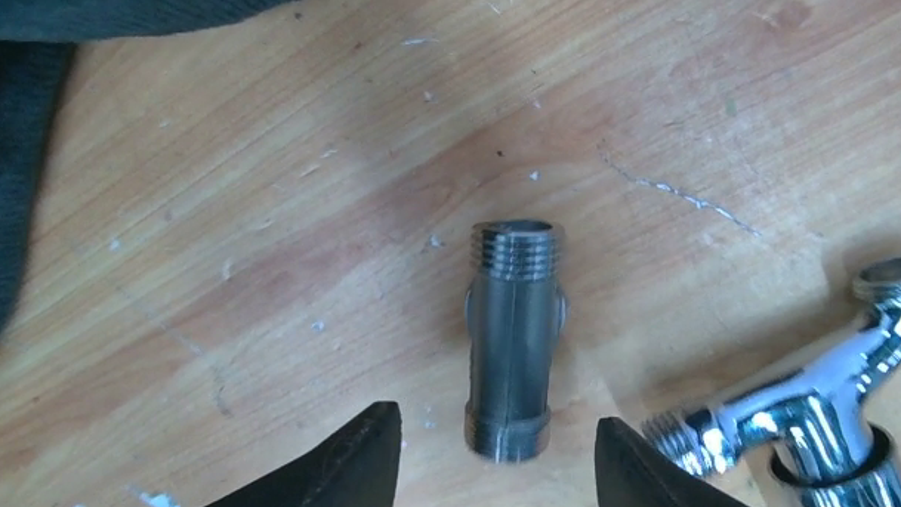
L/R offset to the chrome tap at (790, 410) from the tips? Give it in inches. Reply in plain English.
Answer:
It comes to 2.6 inches right.
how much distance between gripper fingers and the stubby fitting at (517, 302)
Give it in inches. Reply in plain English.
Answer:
Around 1.3 inches, I'd say.
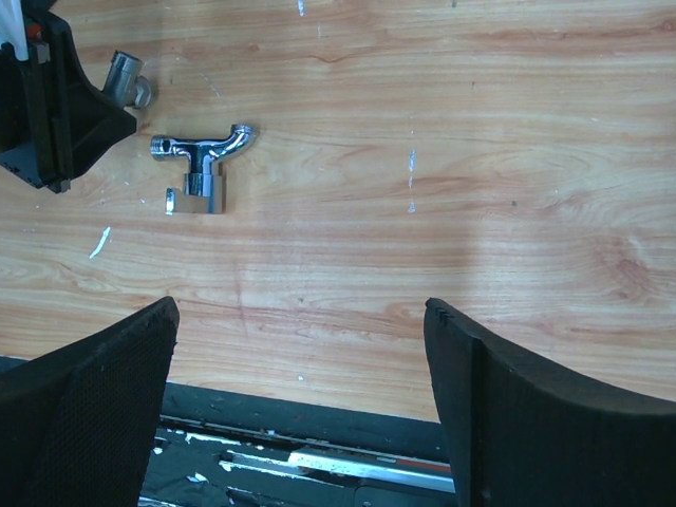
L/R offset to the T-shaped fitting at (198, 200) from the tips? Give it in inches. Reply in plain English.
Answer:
It comes to 3.2 inches left.
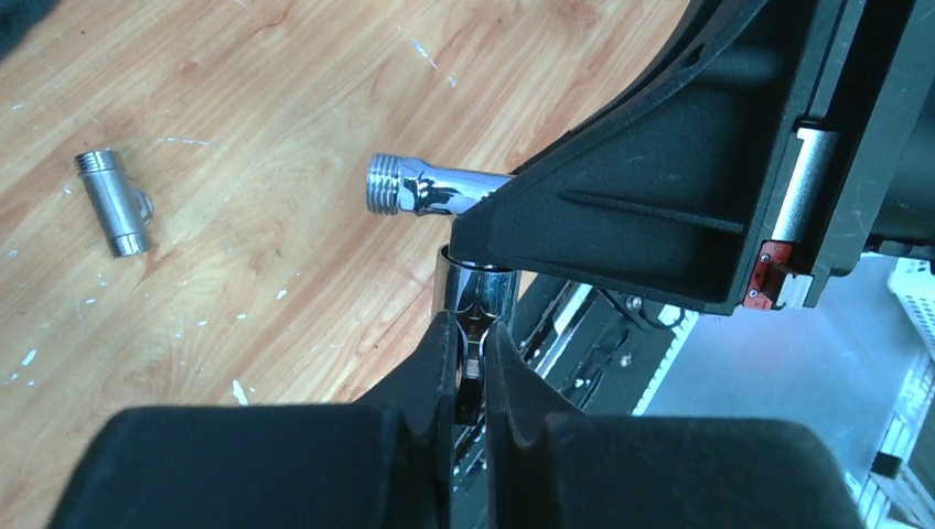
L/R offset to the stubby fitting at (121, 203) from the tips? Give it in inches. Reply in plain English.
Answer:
It comes to 7.0 inches left.
